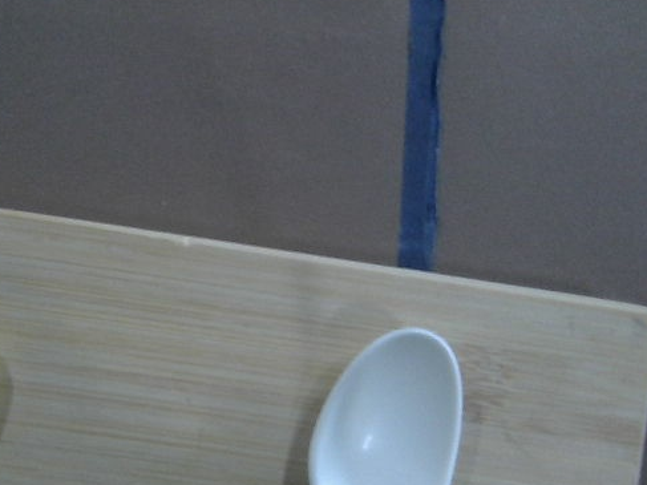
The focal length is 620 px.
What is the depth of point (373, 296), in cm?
15.4
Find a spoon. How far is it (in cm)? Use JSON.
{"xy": [387, 429], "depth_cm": 14.7}
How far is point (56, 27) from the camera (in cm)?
16.6
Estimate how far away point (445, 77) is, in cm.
16.7
